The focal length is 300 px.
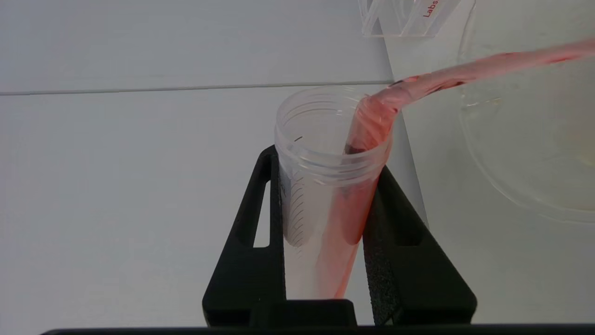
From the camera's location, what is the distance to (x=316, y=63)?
0.405 meters

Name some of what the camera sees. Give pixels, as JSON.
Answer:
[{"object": "clear graduated plastic test tube", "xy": [325, 186]}]

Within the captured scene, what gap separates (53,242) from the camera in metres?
0.334

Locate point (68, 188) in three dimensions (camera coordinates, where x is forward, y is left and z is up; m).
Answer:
(0.352, 0.268, -0.028)

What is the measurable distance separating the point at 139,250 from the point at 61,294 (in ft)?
0.300

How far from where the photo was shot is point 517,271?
238mm

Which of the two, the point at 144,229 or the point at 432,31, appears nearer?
the point at 432,31

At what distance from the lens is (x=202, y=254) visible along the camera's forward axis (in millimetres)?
324

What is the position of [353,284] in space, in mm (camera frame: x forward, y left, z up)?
(322, -63, -128)

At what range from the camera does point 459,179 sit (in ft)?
1.008

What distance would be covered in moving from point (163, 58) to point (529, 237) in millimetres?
440

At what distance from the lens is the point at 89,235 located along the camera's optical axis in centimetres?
33.3

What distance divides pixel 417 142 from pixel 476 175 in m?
0.116

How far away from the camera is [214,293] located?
0.218ft

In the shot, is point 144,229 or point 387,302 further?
point 144,229

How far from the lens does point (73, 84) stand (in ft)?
1.273

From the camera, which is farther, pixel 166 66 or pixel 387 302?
pixel 166 66

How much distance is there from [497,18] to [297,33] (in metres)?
0.250
